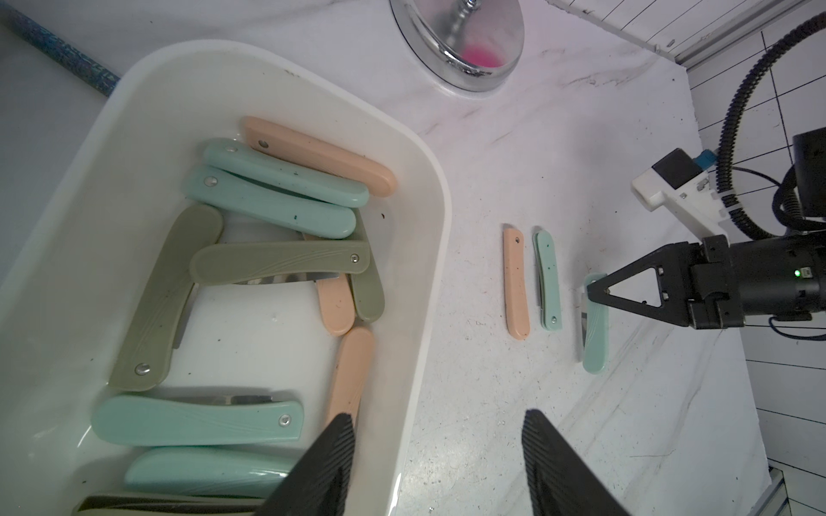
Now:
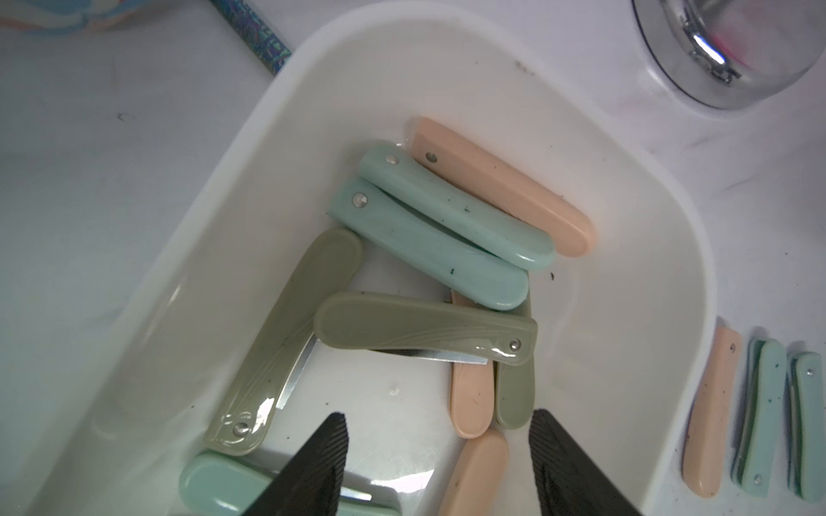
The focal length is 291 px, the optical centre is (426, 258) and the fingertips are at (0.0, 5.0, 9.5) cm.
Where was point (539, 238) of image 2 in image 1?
[355, 185]
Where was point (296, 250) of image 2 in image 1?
[163, 226]
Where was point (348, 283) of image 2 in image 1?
[214, 242]
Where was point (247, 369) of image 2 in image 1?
[138, 321]
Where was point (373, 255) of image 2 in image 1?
[231, 219]
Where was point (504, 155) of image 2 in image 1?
[316, 134]
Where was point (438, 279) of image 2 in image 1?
[287, 226]
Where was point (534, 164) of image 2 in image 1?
[336, 137]
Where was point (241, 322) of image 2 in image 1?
[123, 286]
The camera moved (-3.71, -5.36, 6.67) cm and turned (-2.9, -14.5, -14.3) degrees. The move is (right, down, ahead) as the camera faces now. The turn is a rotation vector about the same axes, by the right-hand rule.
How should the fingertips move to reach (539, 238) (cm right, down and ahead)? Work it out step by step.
Same point in image 1: (355, 185)
Lens distortion: small
With the camera's turn undone = (355, 185) rotated by (2.9, 14.5, 14.3) degrees = (451, 165)
Disparity in x = 451 − 539 = -88 px
Pixels from centre = 451 − 426 = 25 px
Depth = (focal length × move right − pixels from centre × move ahead) / disparity = (291 × (-3.71) − 25 × 6.67) / (-88) = (-1079.61 − 166.75) / (-88) = -1246.36 / (-88) = 14.2 cm
Right of the camera = (x − centre x) × depth / focal length = (539 − 426) × 14.2 / 291 = 5.5 cm
Down from the camera = (y − centre y) × depth / focal length = (238 − 258) × 14.2 / 291 = -1.0 cm
Offset = (right, down, depth) − fingertips = (5.5, -1.0, 14.2) − (0.0, 5.0, 9.5) = (5.5, -6.0, 4.7) cm
Would closing now pinch that exact spot? no
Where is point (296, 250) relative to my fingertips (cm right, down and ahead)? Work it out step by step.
Same point in image 1: (163, 226)
Lens distortion: small
With the camera's turn undone = (163, 226) rotated by (2.9, 14.5, 14.3) degrees = (286, 171)
Disparity in y = 171 − 250 = -79 px
Pixels from centre = 171 − 258 = -87 px
Depth = (focal length × move down − pixels from centre × move ahead) / disparity = (291 × (-5.36) − (-87) × 6.67) / (-79) = (-1559.76 − (-580.29)) / (-79) = -979.47 / (-79) = 12.4 cm
Right of the camera = (x − centre x) × depth / focal length = (296 − 426) × 12.4 / 291 = -5.5 cm
Down from the camera = (y − centre y) × depth / focal length = (250 − 258) × 12.4 / 291 = -0.3 cm
Offset = (right, down, depth) − fingertips = (-5.5, -0.3, 12.4) − (0.0, 5.0, 9.5) = (-5.5, -5.3, 2.9) cm
Would closing now pinch that exact spot? no
